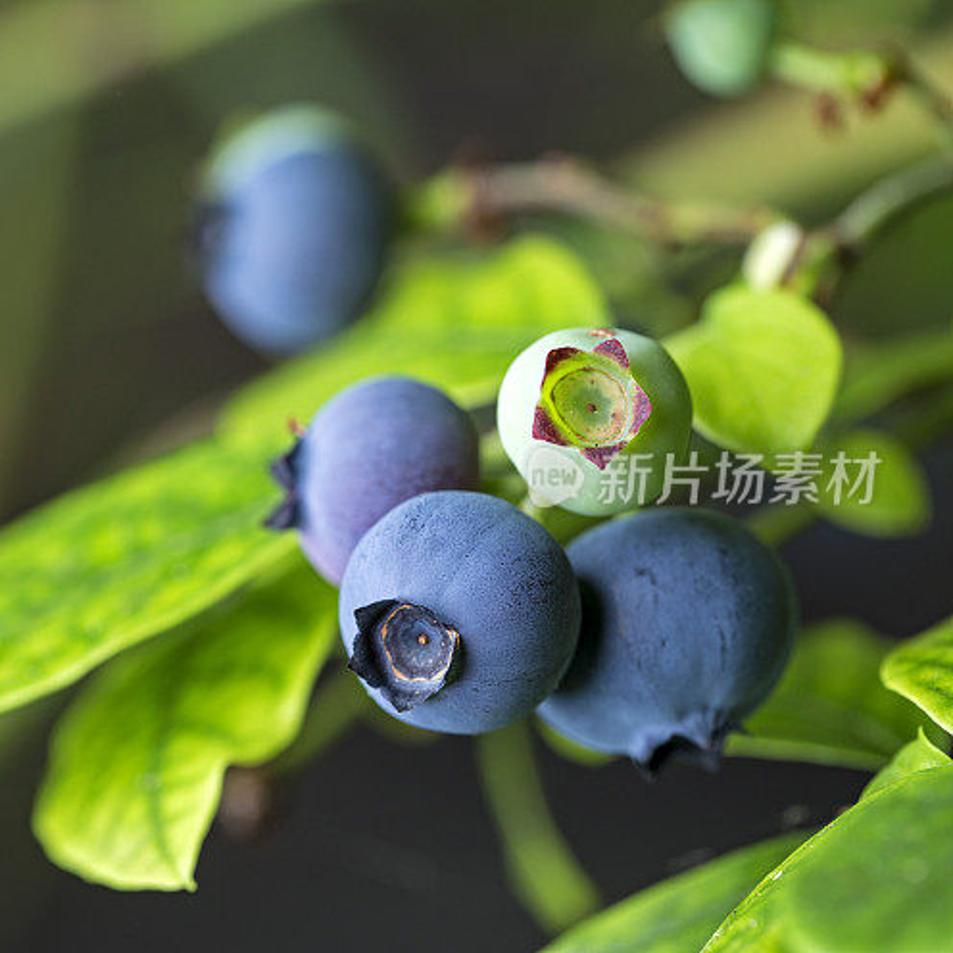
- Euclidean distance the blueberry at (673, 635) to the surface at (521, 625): 1 centimeter
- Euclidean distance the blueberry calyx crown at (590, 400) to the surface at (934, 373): 6 centimeters
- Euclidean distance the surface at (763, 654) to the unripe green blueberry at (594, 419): 2 centimeters
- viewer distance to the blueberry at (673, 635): 12 centimeters
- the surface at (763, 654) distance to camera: 13 centimeters
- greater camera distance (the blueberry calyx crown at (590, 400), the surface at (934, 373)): The surface at (934, 373)
